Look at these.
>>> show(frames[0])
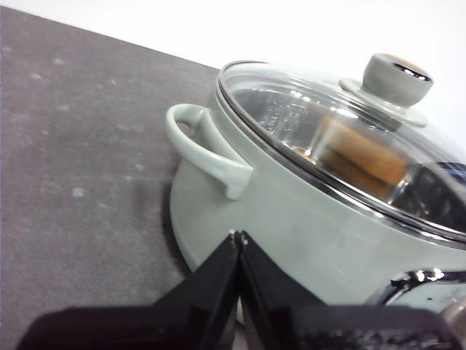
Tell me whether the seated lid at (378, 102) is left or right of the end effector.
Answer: right
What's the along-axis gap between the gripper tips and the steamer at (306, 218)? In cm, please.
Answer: 4.8 cm
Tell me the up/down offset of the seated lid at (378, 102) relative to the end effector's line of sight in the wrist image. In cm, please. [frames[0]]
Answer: up: 3.8 cm
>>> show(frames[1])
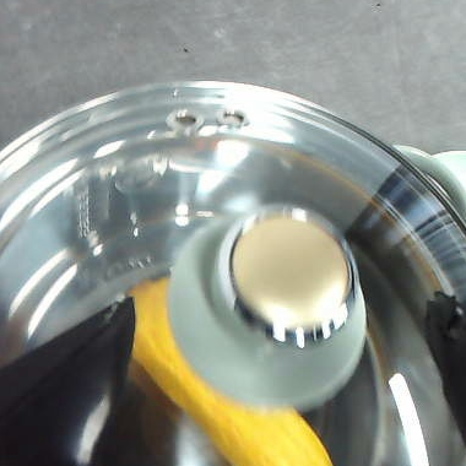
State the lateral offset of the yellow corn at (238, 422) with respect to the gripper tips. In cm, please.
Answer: left: 2.0 cm
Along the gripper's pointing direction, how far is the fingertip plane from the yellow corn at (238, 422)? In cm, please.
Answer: 8.4 cm
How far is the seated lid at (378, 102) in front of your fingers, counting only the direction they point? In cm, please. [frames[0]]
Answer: 12.1 cm
